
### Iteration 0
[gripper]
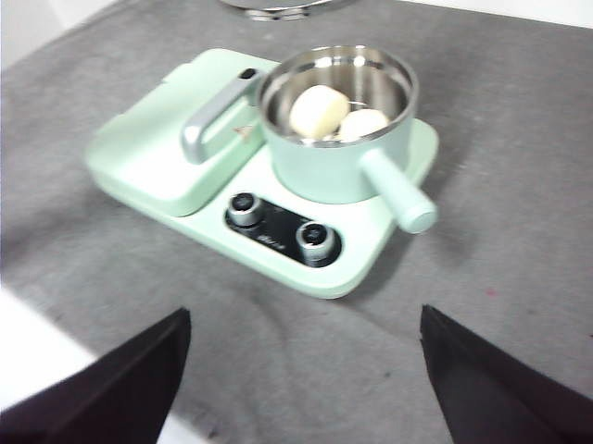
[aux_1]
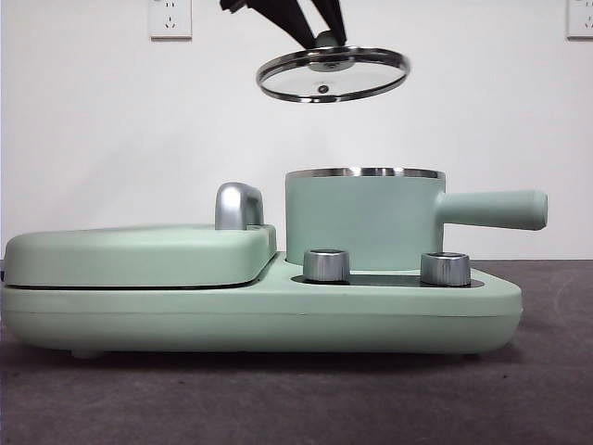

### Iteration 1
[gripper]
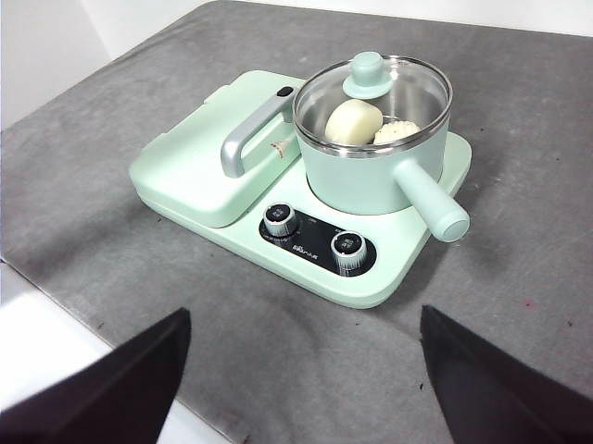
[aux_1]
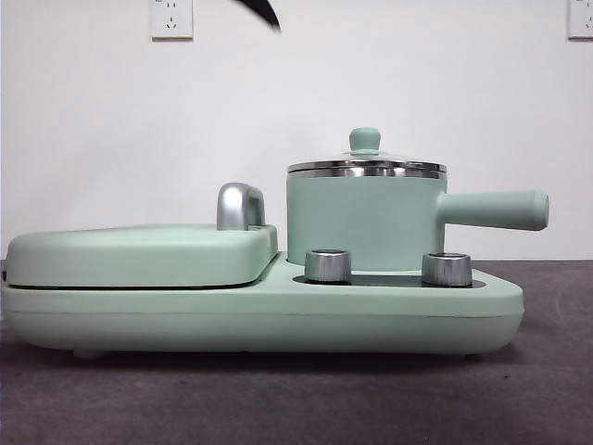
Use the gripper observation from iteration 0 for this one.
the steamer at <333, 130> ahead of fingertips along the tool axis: 13.3 inches.
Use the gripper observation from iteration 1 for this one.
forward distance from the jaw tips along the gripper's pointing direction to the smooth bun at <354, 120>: 13.4 inches.
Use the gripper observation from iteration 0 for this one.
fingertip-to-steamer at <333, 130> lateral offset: Right by 1.2 inches.
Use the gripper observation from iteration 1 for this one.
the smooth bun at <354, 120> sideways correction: Right by 2.1 inches.
